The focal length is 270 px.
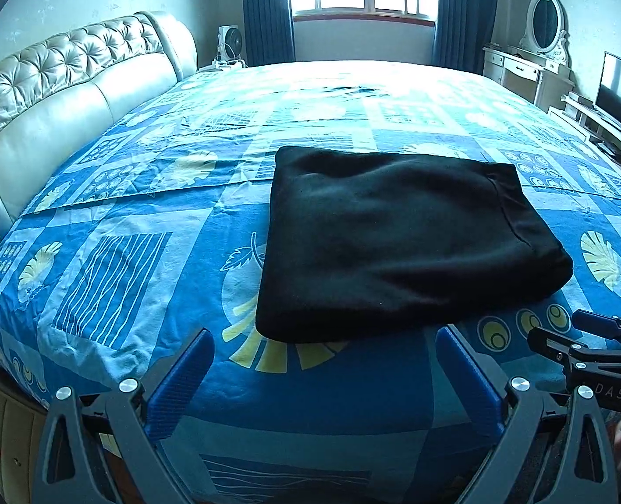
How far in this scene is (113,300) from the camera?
24.4 cm

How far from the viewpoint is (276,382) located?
180 mm

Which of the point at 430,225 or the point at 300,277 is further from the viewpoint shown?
the point at 430,225

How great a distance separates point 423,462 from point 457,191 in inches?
10.02

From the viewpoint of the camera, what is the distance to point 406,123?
508 millimetres

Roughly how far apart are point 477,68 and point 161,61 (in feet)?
10.265

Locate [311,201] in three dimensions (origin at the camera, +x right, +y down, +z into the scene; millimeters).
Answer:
(1, -45, 239)

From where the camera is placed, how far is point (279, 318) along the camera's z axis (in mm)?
171

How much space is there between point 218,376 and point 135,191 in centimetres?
38.7

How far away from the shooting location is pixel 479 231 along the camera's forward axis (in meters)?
0.212

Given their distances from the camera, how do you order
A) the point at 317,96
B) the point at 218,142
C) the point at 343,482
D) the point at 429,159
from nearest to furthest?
1. the point at 343,482
2. the point at 429,159
3. the point at 218,142
4. the point at 317,96

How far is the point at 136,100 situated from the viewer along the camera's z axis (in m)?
0.914

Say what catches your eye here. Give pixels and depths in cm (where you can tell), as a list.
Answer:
- black fleece pants [395,241]: 20.9 cm
- tufted cream headboard [62,83]
- blue patterned bedspread [119,275]: 26.9 cm

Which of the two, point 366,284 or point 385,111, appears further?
point 385,111

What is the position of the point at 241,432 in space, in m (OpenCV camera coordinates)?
(-0.053, 0.134, 0.164)

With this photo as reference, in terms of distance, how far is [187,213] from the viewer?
13.16 inches

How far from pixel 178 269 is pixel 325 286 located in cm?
17.4

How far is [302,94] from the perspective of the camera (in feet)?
2.293
